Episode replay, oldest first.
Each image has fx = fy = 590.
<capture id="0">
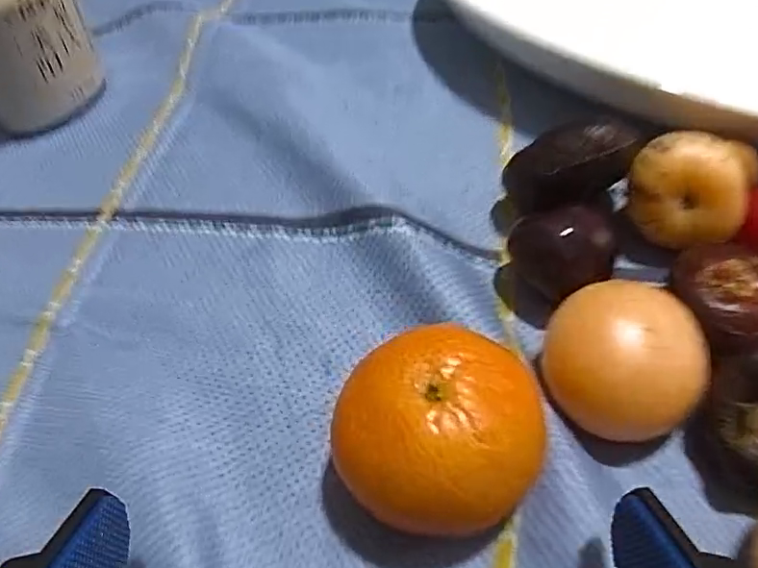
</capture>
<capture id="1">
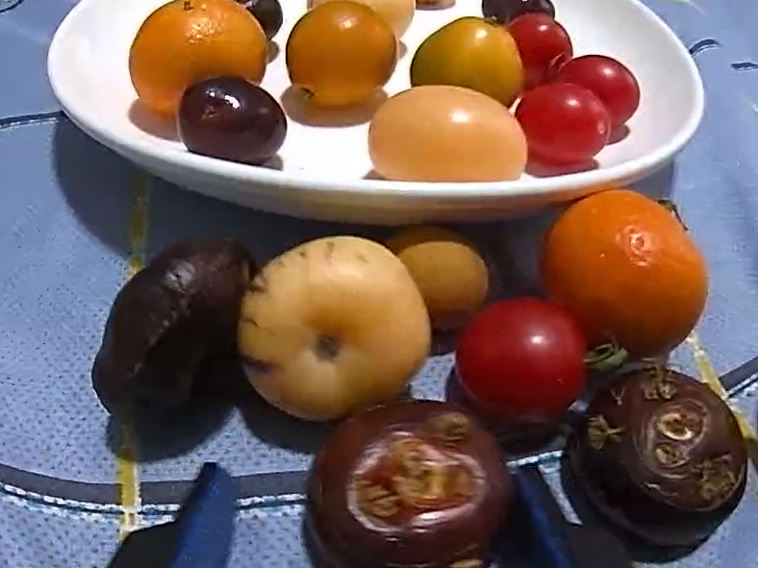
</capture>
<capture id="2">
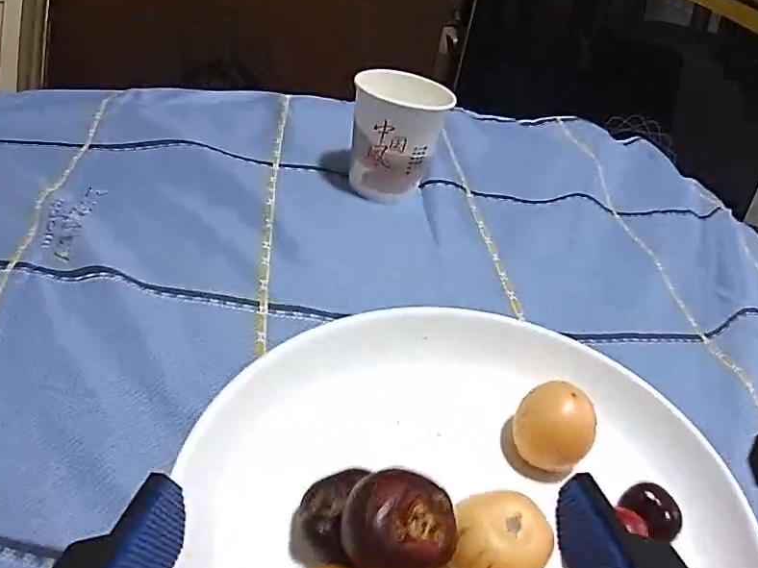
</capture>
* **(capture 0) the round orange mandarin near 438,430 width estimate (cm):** 4.6
